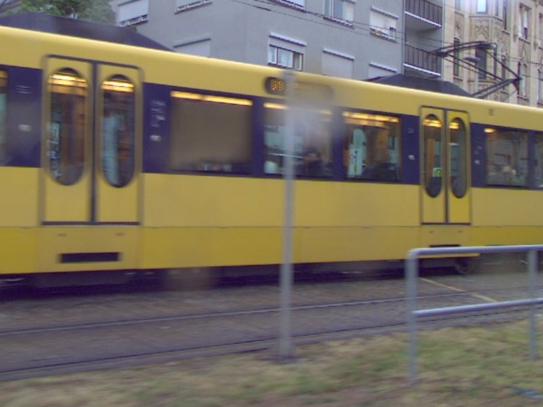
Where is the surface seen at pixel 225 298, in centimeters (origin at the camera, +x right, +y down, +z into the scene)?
(-69, 136, 1050)

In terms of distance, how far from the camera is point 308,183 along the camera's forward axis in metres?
11.5

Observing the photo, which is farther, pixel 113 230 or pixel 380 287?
pixel 380 287

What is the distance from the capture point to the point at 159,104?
9694 mm

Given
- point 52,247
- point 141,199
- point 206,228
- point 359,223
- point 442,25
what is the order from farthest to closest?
1. point 442,25
2. point 359,223
3. point 206,228
4. point 141,199
5. point 52,247

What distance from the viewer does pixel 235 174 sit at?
1052 centimetres

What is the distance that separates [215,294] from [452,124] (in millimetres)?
6669

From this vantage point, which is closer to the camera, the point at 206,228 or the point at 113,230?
the point at 113,230

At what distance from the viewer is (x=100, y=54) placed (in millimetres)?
9096

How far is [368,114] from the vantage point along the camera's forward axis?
15530mm

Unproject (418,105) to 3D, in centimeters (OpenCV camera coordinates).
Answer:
(265, -174, 1329)

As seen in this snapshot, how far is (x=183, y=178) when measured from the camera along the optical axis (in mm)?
9966

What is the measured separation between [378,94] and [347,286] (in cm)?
332

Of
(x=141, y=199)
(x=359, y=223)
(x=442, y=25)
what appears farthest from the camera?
(x=442, y=25)

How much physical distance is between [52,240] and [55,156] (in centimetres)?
104

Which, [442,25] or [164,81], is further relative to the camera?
[442,25]

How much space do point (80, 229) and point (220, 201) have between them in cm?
227

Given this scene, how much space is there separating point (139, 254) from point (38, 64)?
111 inches

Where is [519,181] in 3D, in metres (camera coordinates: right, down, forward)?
(5.04, -0.46, 15.21)

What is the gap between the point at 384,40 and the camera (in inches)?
1450

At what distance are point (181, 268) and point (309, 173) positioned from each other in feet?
8.74

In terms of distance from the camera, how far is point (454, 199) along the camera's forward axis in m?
13.9

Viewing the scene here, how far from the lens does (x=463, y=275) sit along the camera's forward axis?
1330cm
